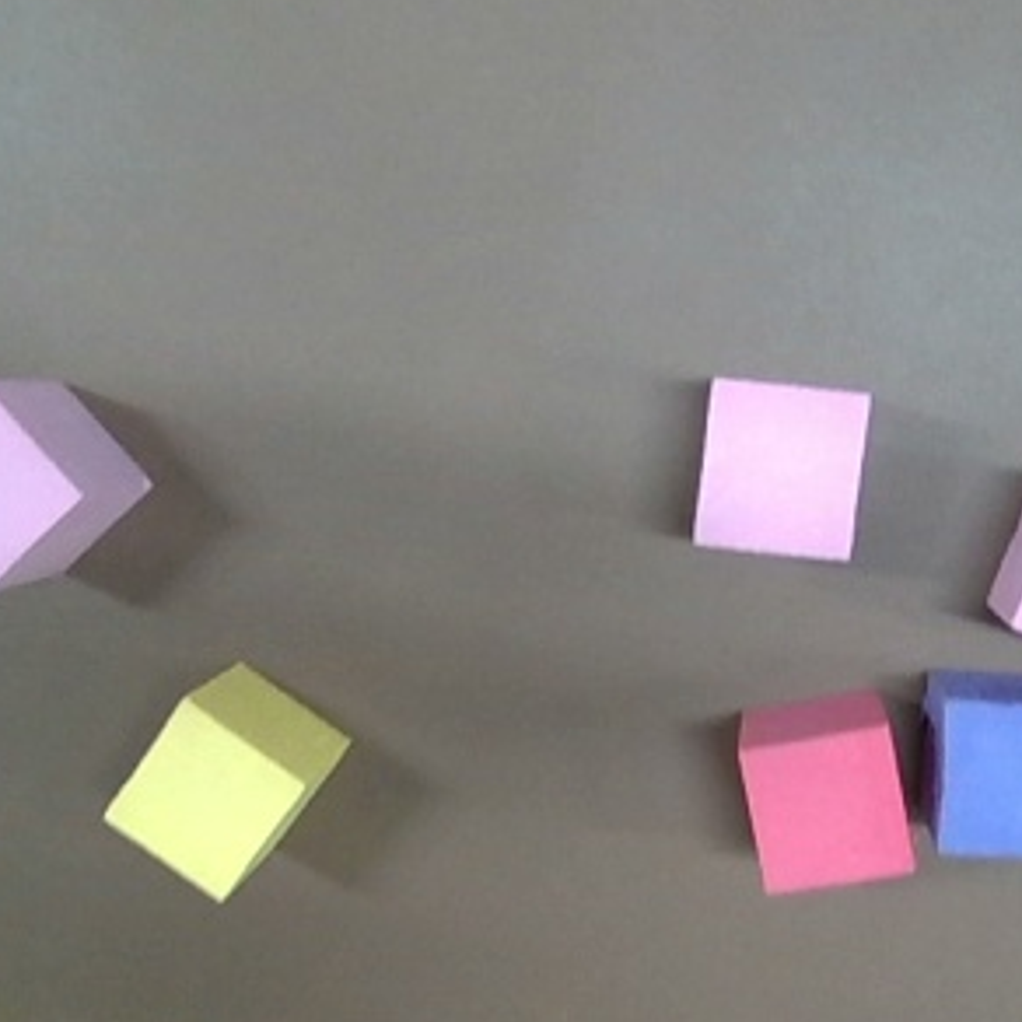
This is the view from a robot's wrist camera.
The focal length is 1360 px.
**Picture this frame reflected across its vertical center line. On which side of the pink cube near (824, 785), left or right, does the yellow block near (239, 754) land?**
right

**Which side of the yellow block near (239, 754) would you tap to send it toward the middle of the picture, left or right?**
left

